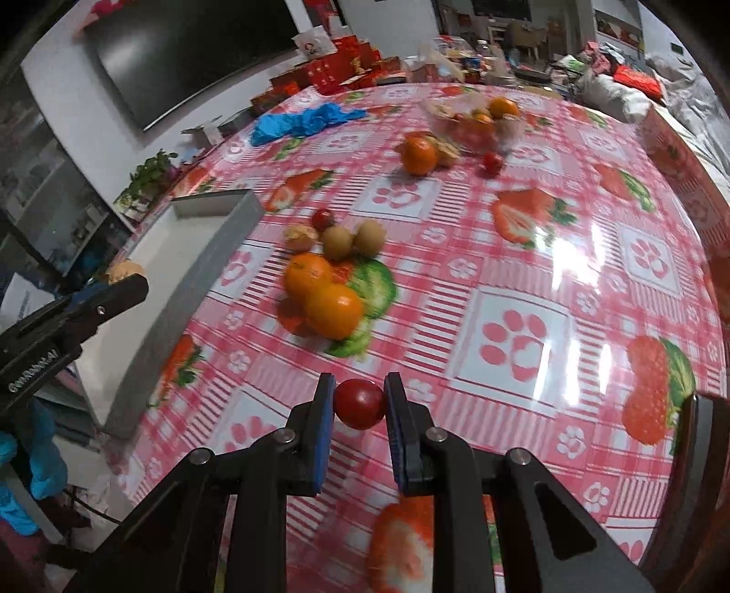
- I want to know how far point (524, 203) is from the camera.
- 20.3 cm from the camera.
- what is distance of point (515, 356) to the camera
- It's 14.4 cm away.
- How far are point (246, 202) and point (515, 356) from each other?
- Roughly 27.5 cm.
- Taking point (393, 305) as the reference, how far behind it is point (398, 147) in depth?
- Something like 11.8 cm.
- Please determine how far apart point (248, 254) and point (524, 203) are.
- roughly 26.6 cm
